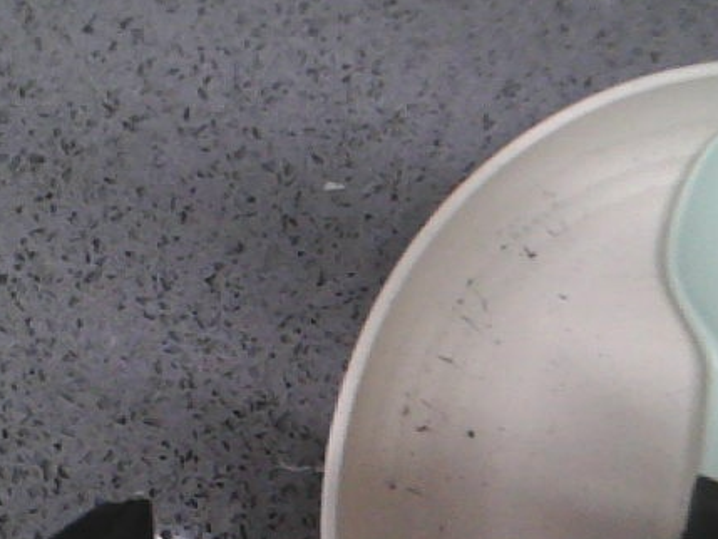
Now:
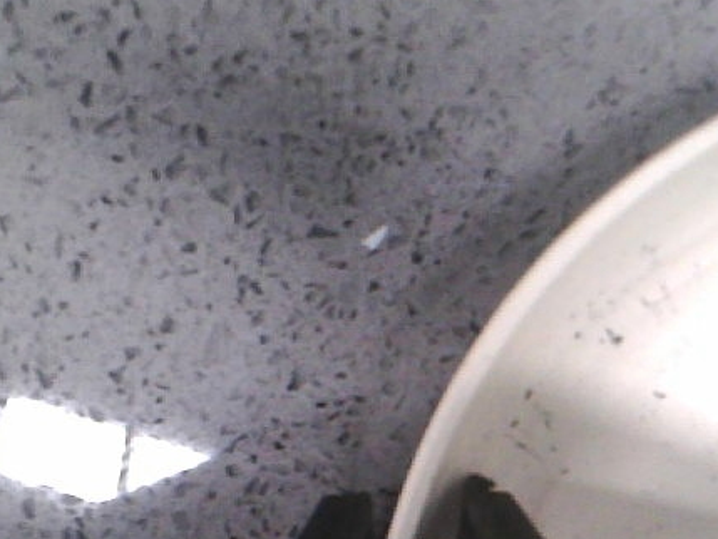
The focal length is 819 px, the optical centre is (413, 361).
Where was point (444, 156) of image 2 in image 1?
[406, 134]
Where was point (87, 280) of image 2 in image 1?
[190, 224]
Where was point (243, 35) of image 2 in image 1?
[279, 75]
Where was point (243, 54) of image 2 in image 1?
[279, 85]
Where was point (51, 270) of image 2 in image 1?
[168, 220]
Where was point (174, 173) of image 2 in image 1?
[241, 157]
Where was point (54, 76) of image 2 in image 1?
[168, 107]
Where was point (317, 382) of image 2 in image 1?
[335, 279]
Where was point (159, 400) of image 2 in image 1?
[236, 296]
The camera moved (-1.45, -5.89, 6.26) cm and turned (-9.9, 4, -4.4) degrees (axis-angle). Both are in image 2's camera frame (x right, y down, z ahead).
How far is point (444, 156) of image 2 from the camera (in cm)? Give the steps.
Match in image 1: (406, 134)
Lens distortion: small
Without the rotation = (406, 134) rotated by (9.9, -4, 4.4) degrees = (371, -31)
Parallax in y = -31 - 156 = -187 px
Pixels from centre = -31 - 361 = -392 px
Depth = (focal length * move down - pixels from centre * move ahead) / parallax = (819 * (-5.89) - (-392) * 6.26) / (-187) = (-4823.91 - (-2453.92)) / (-187) = -2369.99 / (-187) = 12.7 cm
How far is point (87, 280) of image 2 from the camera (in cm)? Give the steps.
Match in image 1: (190, 224)
Lens distortion: small
Without the rotation = (190, 224) rotated by (9.9, -4, 4.4) degrees = (133, 47)
Parallax in y = 47 - 280 = -233 px
Pixels from centre = 47 - 361 = -314 px
Depth = (focal length * move down - pixels from centre * move ahead) / parallax = (819 * (-5.89) - (-314) * 6.26) / (-233) = (-4823.91 - (-1965.64)) / (-233) = -2858.27 / (-233) = 12.3 cm
